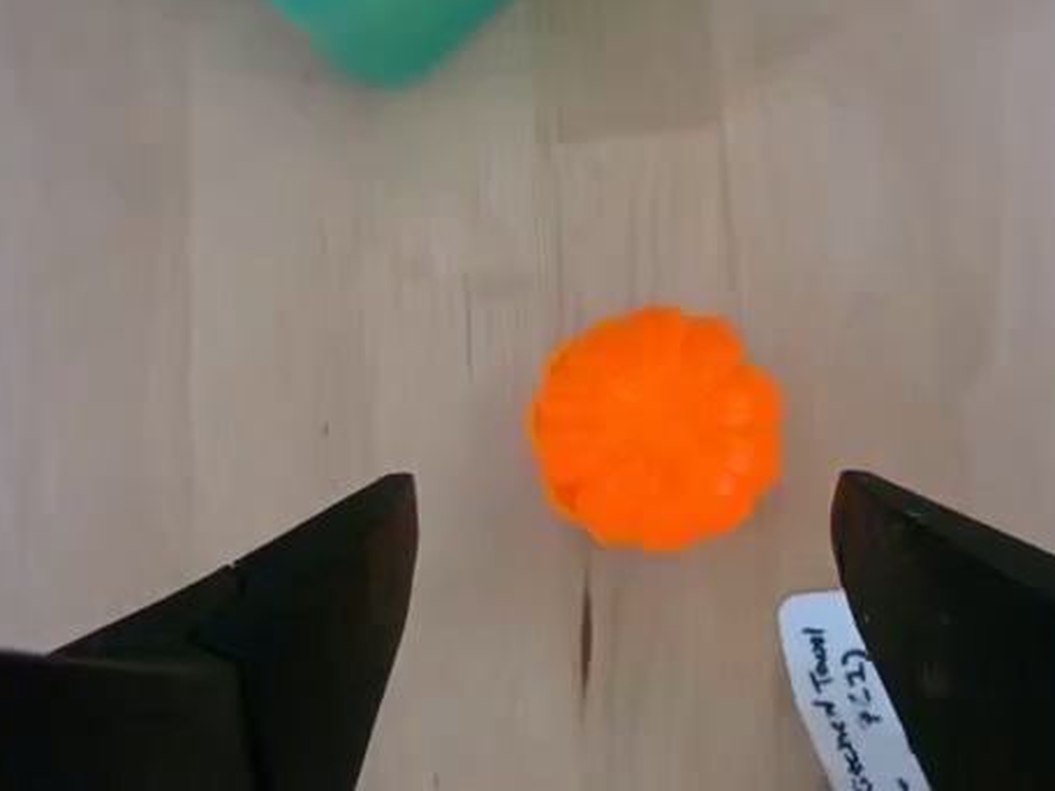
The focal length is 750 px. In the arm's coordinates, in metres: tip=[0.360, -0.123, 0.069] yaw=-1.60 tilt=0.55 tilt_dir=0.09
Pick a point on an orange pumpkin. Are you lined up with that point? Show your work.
Orange pumpkin: pixel (653, 419)
Going straight down, the gripper lands at: (605, 517)
Offset right in the picture ≈ 0.009 m
Offset up in the picture ≈ 0.019 m
Picture right, in the arm's axes = (cos(yaw), sin(yaw)) = (cos(-1.60), sin(-1.60)) = (-0.029, -1.000)
Picture up, in the arm's axes = (-sin(yaw), cos(yaw)) = (1.000, -0.029)
Move = offset right * picture right + offset up * picture up = 0.009 * (-0.029, -1.000) + 0.019 * (1.000, -0.029) = (0.019, -0.010) m
New position = tip + move = (0.360, -0.123) + (0.019, -0.010) = (0.379, -0.133) m
Length of the move = sqrt(0.019^2 + (-0.010)^2) = 0.021 m
Lined up (within 0.02 m)? 0.021 >= 0.02, so no
